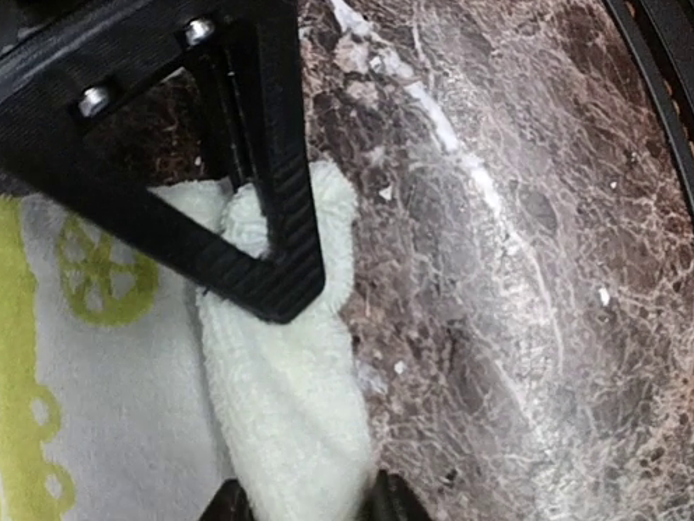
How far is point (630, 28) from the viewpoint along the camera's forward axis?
13.9cm

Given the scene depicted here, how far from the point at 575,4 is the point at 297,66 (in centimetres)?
11.9

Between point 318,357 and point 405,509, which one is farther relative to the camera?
point 318,357

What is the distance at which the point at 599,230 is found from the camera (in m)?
0.13

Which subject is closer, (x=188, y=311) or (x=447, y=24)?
(x=188, y=311)

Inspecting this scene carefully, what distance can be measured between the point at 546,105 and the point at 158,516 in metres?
0.16

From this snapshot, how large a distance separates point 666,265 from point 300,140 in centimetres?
11.8

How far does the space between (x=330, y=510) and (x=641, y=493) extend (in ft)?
0.34

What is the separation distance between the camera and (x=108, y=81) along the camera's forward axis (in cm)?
6.3

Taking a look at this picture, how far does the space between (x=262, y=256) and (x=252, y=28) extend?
47mm

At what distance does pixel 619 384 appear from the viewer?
124 mm

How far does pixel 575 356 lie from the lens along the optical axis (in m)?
0.12

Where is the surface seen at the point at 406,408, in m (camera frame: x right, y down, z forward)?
(0.016, 0.039, 0.124)

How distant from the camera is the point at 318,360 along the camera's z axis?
0.10m

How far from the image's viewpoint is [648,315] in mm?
126

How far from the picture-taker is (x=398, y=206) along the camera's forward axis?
0.430 feet

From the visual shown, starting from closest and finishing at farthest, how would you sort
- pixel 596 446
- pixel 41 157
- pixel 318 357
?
1. pixel 41 157
2. pixel 318 357
3. pixel 596 446

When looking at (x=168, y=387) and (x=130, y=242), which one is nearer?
(x=130, y=242)

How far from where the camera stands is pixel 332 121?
135 mm

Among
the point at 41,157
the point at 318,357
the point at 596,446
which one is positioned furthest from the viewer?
the point at 596,446

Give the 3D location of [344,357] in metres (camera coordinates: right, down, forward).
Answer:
(0.000, 0.021, 0.103)

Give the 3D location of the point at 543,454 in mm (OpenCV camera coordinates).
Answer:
(56, 55, 121)

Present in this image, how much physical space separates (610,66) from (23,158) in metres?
0.17
